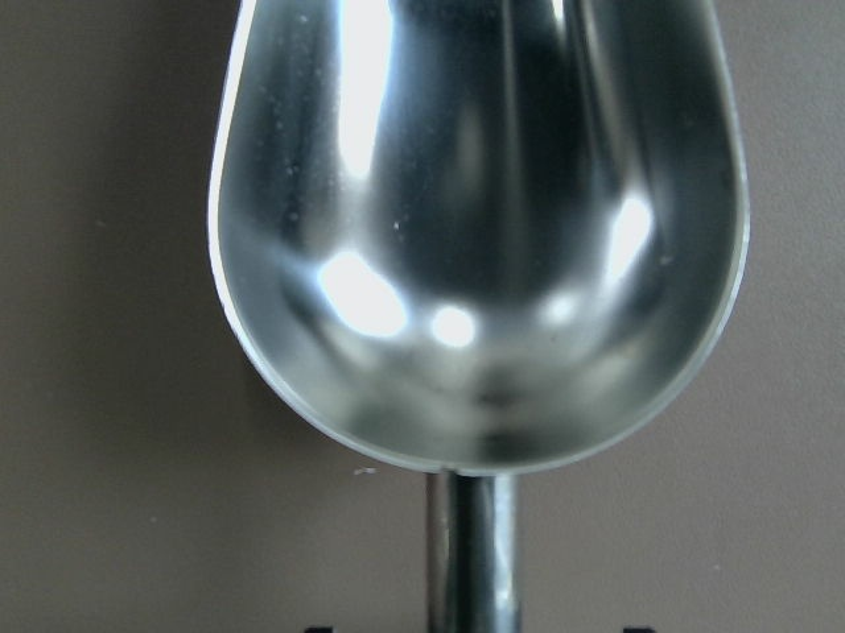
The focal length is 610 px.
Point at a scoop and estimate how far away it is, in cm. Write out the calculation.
Location: (479, 201)
Edge pixels: (227, 316), (726, 316)
Size in the image = 726 - 227 = 499 px
Real size ~ 10.2 cm
Distance from the camera = focal length * real size / size in the image = 610 * 10.2 / 499 = 12.5 cm
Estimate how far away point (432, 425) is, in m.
0.12
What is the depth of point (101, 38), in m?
0.15
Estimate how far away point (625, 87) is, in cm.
13.3
